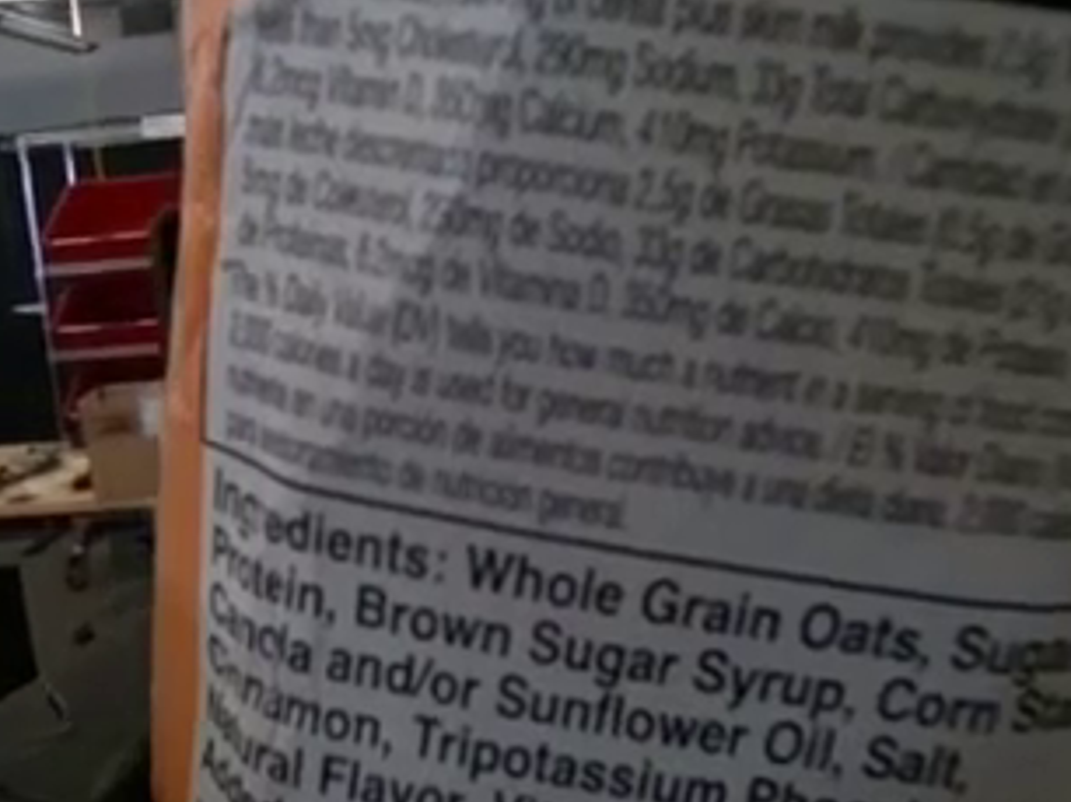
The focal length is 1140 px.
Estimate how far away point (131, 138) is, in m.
4.774
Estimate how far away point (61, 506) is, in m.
2.839
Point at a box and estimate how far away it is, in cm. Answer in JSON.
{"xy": [124, 411], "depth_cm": 280.1}
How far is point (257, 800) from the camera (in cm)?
6.1
